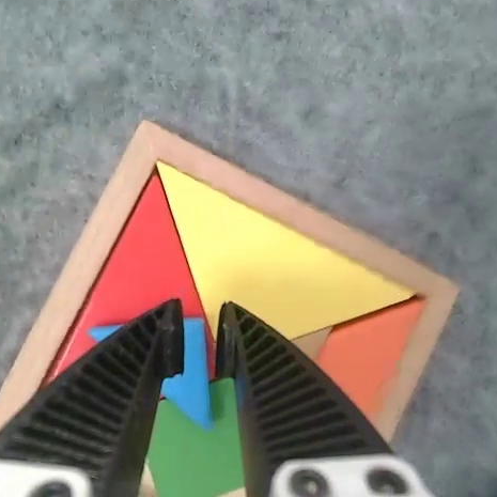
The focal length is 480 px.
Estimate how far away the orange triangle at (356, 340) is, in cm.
16.9
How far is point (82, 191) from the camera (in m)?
0.167
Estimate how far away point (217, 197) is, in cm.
16.2
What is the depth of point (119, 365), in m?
0.101
